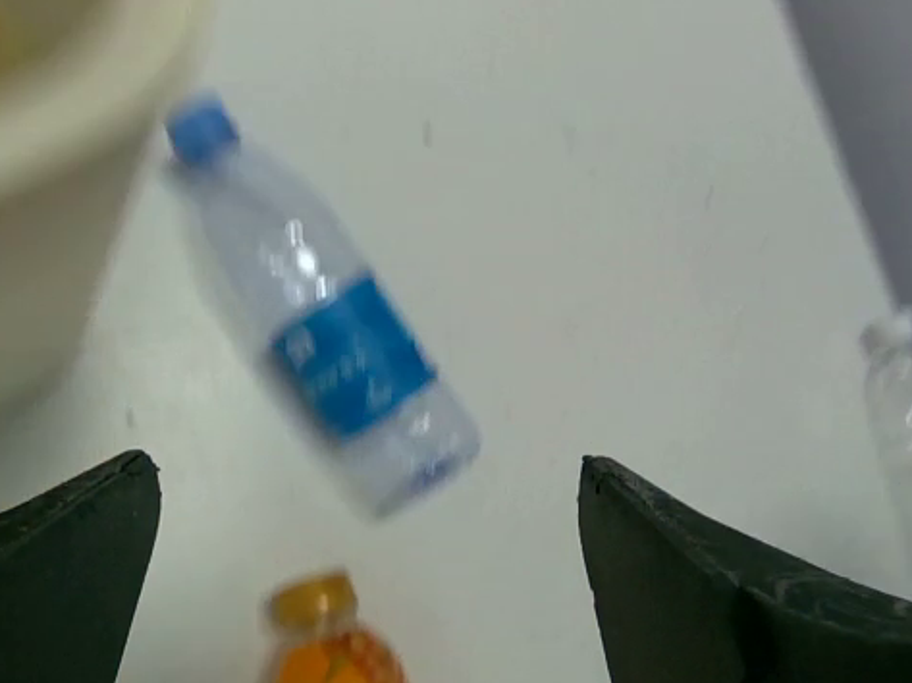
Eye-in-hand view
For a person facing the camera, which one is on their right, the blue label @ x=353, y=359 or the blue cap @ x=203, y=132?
the blue cap

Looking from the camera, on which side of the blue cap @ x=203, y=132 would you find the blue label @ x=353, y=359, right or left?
right

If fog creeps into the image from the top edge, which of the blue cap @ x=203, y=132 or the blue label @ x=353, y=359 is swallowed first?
the blue cap

